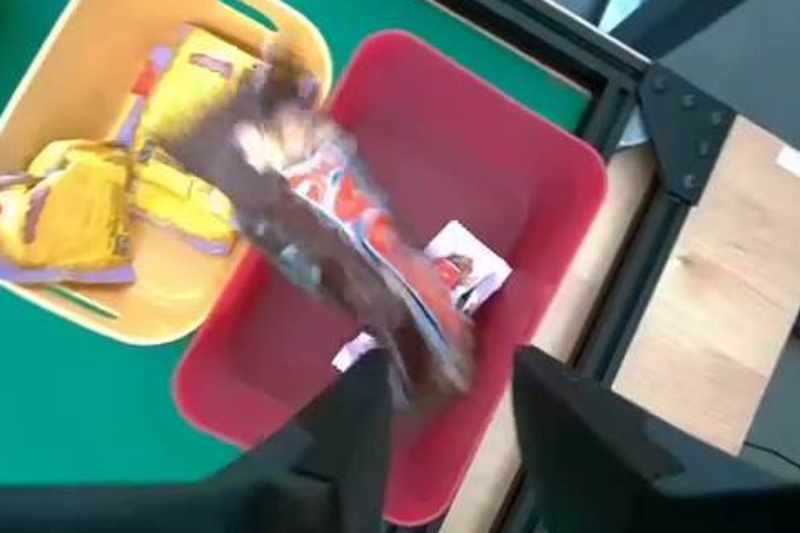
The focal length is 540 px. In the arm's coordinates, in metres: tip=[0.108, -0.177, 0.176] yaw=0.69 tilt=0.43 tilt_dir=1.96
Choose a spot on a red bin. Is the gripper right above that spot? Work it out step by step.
Red bin: pixel (540, 149)
Going straight down, the gripper lands at: (368, 340)
Gap right in the picture ≈ 0.078 m
Gap up in the picture ≈ 0.093 m
Picture right, in the arm's axes = (cos(yaw), sin(yaw)) = (cos(0.69), sin(0.69)) = (0.771, 0.637)
Picture up, in the arm's axes = (-sin(yaw), cos(yaw)) = (-0.637, 0.771)
Move = gap right × picture right + gap up × picture up = 0.078 × (0.771, 0.637) + 0.093 × (-0.637, 0.771) = (0.001, 0.121) m
Target = tip + move = (0.108, -0.177) + (0.001, 0.121) = (0.109, -0.056) m
Distance to move = √(0.001² + 0.121²) = 0.121 m
Lined up (within 0.02 m)? 0.121 ≥ 0.02, so no
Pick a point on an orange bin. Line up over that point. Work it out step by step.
Orange bin: pixel (22, 157)
Going straight down, the gripper lands at: (368, 340)
Gap right in the picture ≈ -0.150 m
Gap up in the picture ≈ 0.078 m
Picture right, in the arm's axes = (cos(yaw), sin(yaw)) = (cos(0.69), sin(0.69)) = (0.771, 0.637)
Picture up, in the arm's axes = (-sin(yaw), cos(yaw)) = (-0.637, 0.771)
Move = gap right × picture right + gap up × picture up = -0.150 × (0.771, 0.637) + 0.078 × (-0.637, 0.771) = (-0.165, -0.035) m
Target = tip + move = (0.108, -0.177) + (-0.165, -0.035) = (-0.057, -0.212) m
Distance to move = √((-0.165)² + (-0.035)²) = 0.169 m
Lined up to begin with (within 0.02 m)? 0.169 ≥ 0.02, so no
